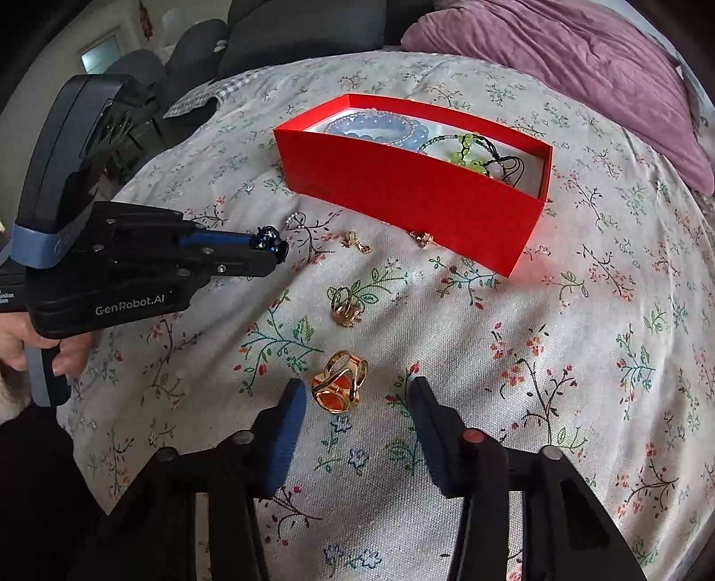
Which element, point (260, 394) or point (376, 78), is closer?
point (260, 394)

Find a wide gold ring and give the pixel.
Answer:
(339,381)

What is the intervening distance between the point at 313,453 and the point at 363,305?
0.260 ft

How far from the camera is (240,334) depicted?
0.142 metres

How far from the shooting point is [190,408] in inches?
4.72

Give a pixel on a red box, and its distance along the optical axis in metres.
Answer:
(402, 191), 0.146 metres

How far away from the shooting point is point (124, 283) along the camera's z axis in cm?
8.1

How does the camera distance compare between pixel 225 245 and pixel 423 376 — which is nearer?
pixel 423 376

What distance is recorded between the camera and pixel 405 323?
138 mm

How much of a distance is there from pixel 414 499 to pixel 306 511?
0.046 meters

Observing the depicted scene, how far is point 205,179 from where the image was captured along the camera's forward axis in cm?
23.2

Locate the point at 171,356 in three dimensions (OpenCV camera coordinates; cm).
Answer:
(-11.4, 2.6, 13.8)

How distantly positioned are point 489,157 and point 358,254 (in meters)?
0.114

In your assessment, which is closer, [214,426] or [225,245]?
[214,426]

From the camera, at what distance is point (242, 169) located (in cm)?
22.6

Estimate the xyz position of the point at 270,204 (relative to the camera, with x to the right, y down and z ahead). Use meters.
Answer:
(-0.069, -0.085, 0.195)

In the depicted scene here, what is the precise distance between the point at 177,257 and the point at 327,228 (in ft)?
0.321

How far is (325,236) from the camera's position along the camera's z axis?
0.172 m

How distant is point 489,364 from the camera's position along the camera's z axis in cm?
12.0
